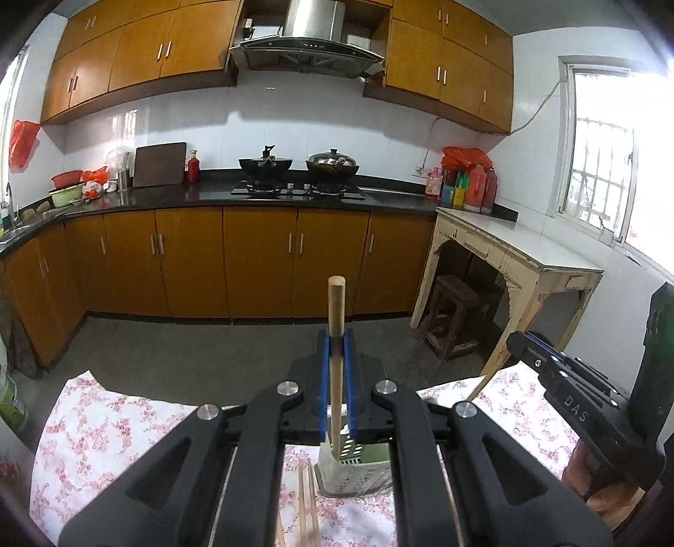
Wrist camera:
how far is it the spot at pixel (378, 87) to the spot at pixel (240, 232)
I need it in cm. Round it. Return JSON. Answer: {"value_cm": 118}
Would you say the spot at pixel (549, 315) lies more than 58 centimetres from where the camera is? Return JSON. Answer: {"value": true}
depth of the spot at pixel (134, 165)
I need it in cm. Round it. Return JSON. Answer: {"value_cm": 127}
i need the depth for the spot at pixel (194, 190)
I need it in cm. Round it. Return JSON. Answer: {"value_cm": 127}
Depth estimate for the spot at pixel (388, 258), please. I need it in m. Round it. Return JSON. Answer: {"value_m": 1.46}
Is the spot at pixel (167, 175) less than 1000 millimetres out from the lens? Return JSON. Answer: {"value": false}
